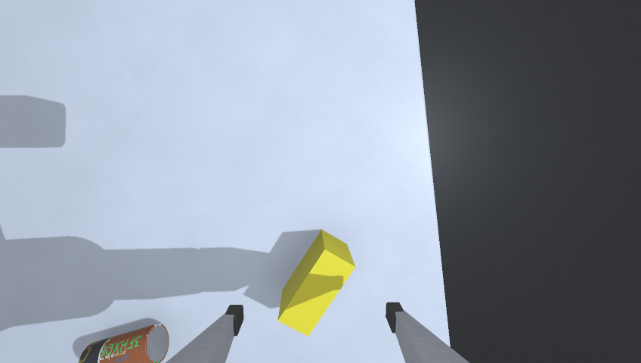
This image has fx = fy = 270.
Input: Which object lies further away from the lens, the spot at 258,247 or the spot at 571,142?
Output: the spot at 571,142
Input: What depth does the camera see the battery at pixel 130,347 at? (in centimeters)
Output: about 23.1 cm
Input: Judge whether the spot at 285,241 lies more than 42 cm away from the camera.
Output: no
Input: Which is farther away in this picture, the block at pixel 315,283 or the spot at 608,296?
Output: the spot at 608,296
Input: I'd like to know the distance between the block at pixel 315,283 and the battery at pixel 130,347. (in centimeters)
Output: about 17.4 cm
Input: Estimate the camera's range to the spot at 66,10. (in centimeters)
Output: about 20.9 cm
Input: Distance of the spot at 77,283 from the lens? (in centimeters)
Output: about 24.8 cm
